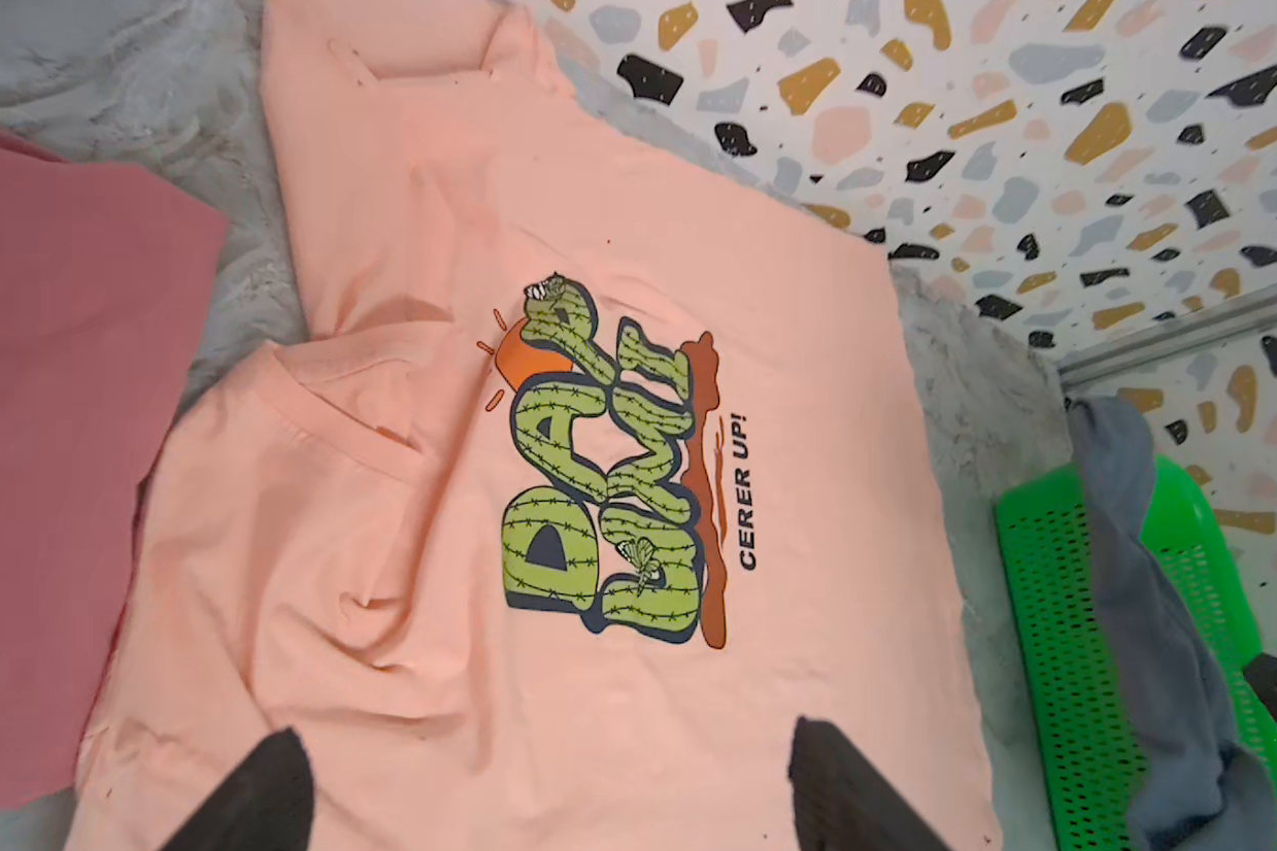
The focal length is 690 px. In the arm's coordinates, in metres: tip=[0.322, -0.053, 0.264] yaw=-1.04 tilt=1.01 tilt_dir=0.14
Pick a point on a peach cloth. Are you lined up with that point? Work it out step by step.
Peach cloth: pixel (549, 745)
Spot straight below the gripper: (233, 741)
Error right in the picture ~ 0.150 m
Error up in the picture ~ -0.005 m
Picture right, in the arm's axes = (cos(yaw), sin(yaw)) = (cos(-1.04), sin(-1.04)) = (0.506, -0.862)
Picture up, in the arm's axes = (-sin(yaw), cos(yaw)) = (0.862, 0.506)
Move = error right * picture right + error up * picture up = 0.150 * (0.506, -0.862) + (-0.005) * (0.862, 0.506) = (0.072, -0.132) m
Target = tip + move = (0.322, -0.053) + (0.072, -0.132) = (0.394, -0.185) m
Distance to move = sqrt(0.072**2 + (-0.132)**2) = 0.150 m
Lined up (within 0.02 m)? 0.150 >= 0.02, so no
